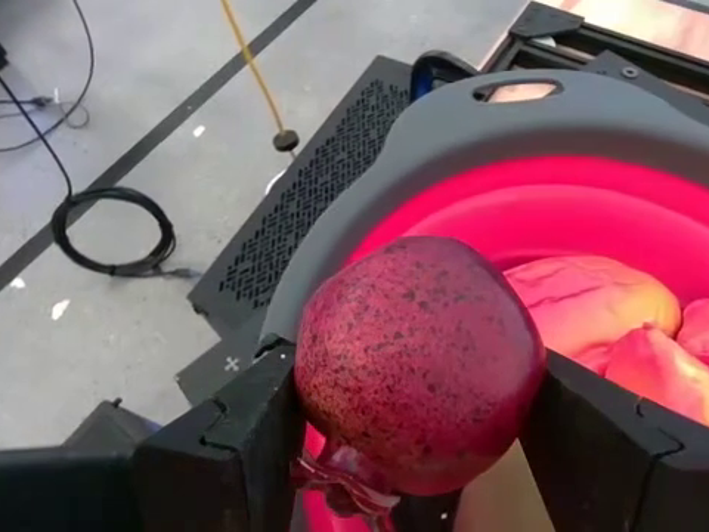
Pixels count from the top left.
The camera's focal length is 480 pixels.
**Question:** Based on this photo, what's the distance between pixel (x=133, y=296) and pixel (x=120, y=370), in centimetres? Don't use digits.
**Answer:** Twenty-one centimetres

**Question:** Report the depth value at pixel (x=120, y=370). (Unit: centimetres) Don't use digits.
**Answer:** One hundred twenty-three centimetres

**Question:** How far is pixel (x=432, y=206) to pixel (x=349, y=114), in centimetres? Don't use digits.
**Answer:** Seventy-three centimetres

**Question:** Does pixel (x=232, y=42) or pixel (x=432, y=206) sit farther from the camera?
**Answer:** Pixel (x=232, y=42)

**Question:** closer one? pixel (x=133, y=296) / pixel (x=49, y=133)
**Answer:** Pixel (x=133, y=296)

